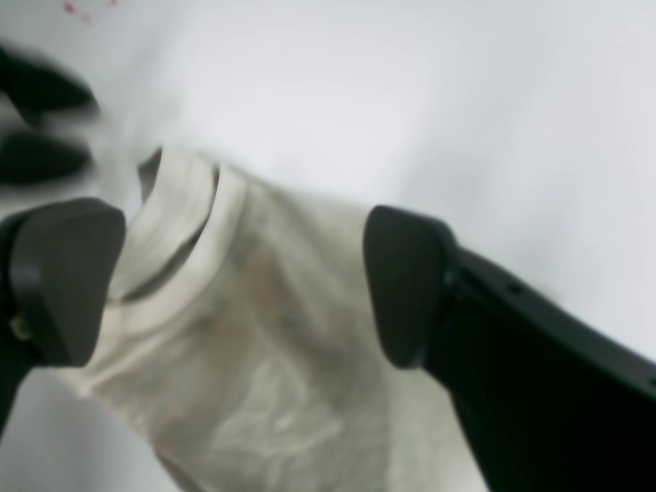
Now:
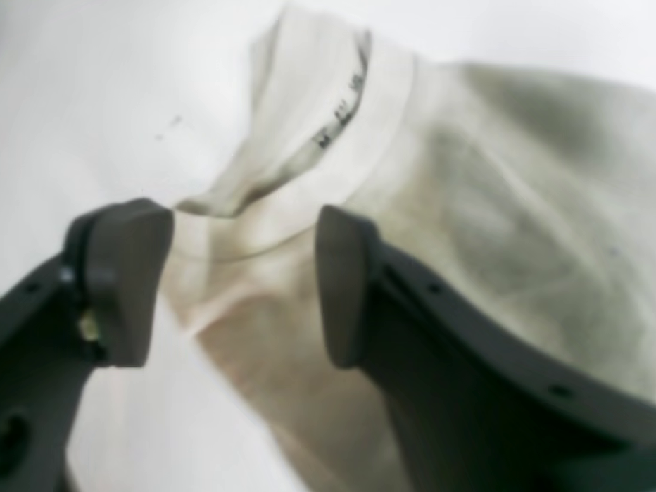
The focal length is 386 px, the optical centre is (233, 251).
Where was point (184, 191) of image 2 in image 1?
hidden
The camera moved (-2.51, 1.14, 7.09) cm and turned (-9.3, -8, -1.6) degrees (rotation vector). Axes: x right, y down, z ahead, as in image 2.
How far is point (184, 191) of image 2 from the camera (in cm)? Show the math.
Match in image 1: hidden, so can't triangulate
Estimated depth ≈ 24.1 cm
